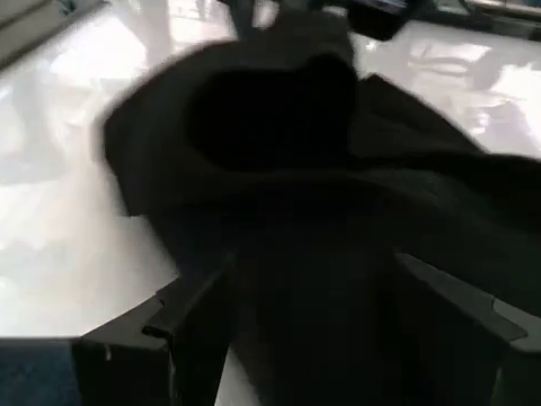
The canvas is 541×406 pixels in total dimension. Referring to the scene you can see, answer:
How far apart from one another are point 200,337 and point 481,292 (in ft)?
0.195

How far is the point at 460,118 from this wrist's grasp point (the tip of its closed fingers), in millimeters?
311

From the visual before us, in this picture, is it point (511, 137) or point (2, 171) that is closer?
point (2, 171)

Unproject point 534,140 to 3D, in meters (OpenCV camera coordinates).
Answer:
(0.245, -0.058, 0.331)

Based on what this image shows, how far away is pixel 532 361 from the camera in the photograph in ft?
0.172

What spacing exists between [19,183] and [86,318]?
11.4 centimetres

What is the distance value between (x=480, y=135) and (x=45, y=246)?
1.155ft

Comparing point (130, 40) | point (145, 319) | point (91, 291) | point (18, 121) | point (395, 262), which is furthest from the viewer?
point (130, 40)

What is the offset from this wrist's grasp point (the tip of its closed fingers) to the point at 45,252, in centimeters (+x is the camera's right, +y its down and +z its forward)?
(-13.6, 0.8, 9.2)

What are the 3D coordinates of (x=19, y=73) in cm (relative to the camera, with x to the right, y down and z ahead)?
(-22.3, -11.5, 32.6)

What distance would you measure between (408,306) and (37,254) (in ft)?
0.639

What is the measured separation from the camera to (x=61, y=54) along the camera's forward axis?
36.0 cm

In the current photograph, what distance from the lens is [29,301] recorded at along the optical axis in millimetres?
179

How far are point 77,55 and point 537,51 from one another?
581 mm

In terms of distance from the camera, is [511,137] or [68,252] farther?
[511,137]

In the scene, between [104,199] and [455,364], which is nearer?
[455,364]

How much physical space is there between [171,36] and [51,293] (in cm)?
32.5

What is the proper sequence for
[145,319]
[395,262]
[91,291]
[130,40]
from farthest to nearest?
[130,40] > [91,291] > [395,262] > [145,319]

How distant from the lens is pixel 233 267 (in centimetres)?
9.8

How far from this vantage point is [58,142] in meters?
0.266

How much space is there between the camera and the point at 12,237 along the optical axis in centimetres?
20.5

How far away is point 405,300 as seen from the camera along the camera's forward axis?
91 mm

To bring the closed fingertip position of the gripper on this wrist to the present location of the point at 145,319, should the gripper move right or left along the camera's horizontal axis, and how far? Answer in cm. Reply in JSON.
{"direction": "left", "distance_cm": 3.4}

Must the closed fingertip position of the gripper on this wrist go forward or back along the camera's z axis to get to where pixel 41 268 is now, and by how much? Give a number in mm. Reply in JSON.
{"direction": "forward", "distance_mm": 84}

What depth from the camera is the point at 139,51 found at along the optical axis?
1.247ft

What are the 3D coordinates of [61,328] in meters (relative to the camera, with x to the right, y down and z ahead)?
(-0.098, 0.059, 0.171)

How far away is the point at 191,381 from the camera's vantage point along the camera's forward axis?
0.223 feet
